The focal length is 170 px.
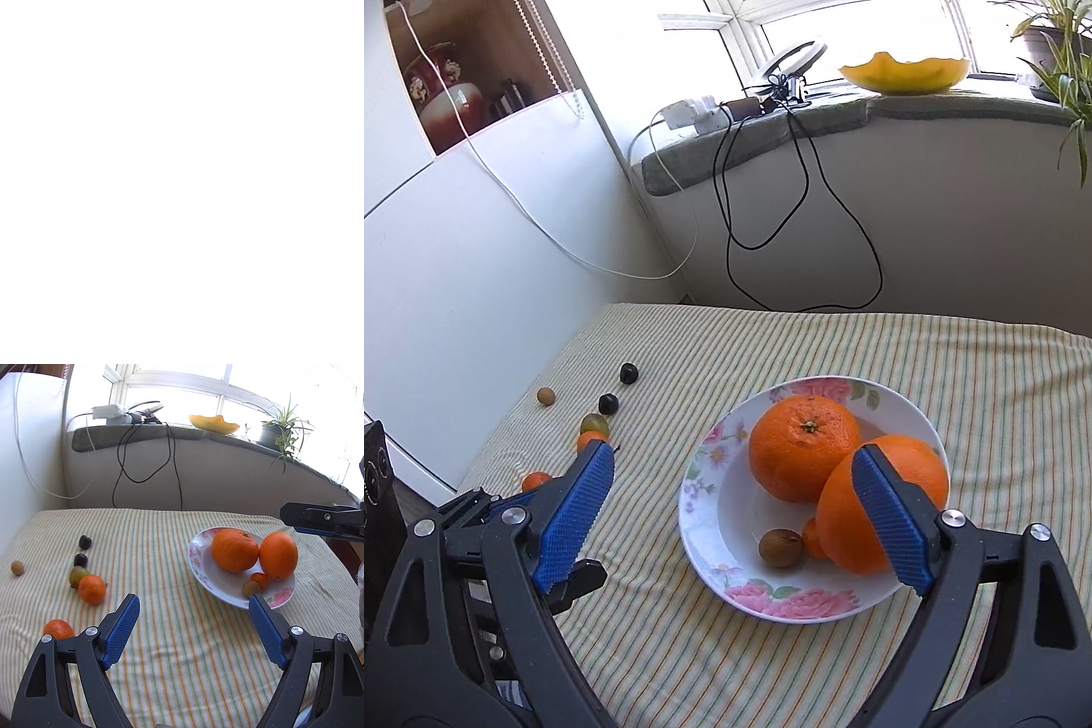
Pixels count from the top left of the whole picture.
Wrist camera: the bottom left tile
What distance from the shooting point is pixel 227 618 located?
19.9 centimetres

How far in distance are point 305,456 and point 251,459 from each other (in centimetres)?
128.2

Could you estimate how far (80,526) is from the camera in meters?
0.310

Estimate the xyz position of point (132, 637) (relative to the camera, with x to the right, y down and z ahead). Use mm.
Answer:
(-57, 102, 167)

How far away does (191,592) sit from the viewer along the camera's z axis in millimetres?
231

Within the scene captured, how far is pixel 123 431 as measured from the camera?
0.409 meters

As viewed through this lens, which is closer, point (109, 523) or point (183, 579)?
point (183, 579)

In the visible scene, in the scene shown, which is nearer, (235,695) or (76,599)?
(235,695)

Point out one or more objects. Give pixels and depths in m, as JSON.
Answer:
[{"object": "small orange fruit", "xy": [259, 580], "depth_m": 0.230}, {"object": "curved wall", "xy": [198, 476], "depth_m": 0.538}, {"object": "green fruit", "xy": [77, 575], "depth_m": 0.196}, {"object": "mandarin", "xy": [92, 589], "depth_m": 0.181}, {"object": "floral plate", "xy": [212, 577], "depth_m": 0.239}, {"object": "yellow bowl", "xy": [214, 424], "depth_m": 0.432}]

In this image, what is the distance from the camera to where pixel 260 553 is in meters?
0.240

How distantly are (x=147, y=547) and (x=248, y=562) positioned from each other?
0.166 metres

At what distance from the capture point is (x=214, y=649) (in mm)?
166

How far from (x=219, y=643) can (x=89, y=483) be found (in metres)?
0.570

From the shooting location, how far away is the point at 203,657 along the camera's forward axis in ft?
0.518

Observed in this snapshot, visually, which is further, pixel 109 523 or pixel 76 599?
pixel 109 523

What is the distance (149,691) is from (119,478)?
544 millimetres

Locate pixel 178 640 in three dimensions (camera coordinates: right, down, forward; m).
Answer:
(-0.005, 0.106, 0.173)

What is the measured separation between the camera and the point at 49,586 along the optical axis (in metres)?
0.195
